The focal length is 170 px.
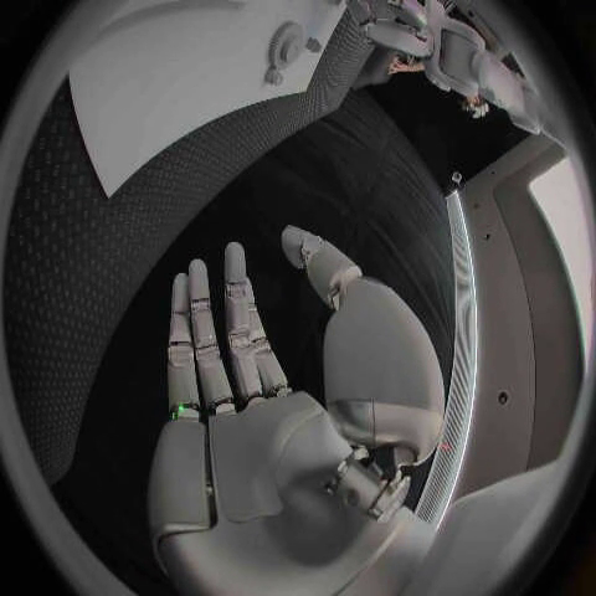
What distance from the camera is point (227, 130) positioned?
0.182m

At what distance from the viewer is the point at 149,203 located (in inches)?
5.47

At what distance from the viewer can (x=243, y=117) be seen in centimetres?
18.8

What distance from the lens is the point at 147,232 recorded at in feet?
0.522

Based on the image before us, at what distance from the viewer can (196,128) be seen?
5.20 inches

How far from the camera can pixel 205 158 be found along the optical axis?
18.2 cm

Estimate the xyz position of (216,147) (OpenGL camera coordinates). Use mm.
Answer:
(-108, 171, -186)

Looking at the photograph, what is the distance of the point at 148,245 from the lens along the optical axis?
17.2 cm

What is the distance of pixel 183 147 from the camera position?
0.441 feet

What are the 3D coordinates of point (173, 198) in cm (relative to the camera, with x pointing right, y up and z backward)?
(-15.7, 10.5, -17.2)

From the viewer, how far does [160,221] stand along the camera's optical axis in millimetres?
174

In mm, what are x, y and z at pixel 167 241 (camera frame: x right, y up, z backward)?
(-194, 70, -210)
